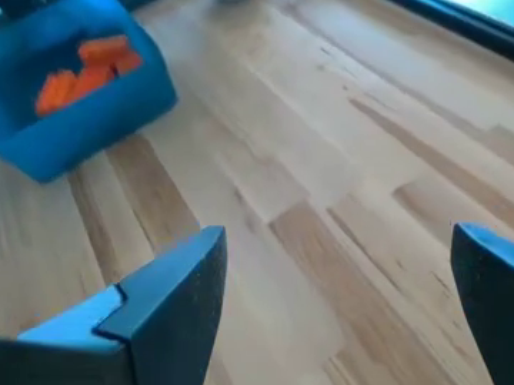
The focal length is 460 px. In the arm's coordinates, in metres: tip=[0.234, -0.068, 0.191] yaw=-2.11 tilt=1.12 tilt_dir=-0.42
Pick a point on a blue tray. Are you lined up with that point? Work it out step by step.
Blue tray: at (44, 143)
Spot straight below the gripper: below the image
Gap right in the image ≈ -0.304 m
Gap up in the image ≈ 0.256 m
Image right, in the arm's axes = (cos(yaw), sin(yaw)) = (cos(-2.11), sin(-2.11)) = (-0.513, -0.858)
Image up, in the arm's axes = (-sin(yaw), cos(yaw)) = (0.858, -0.513)
Move = gap right × image right + gap up × image up = -0.304 × (-0.513, -0.858) + 0.256 × (0.858, -0.513) = (0.376, 0.130) m
New position = tip + move = (0.234, -0.068) + (0.376, 0.130) = (0.610, 0.062) m
Distance to move = √(0.376² + 0.130²) = 0.398 m
Lined up (within 0.02 m)? 0.398 ≥ 0.02, so no
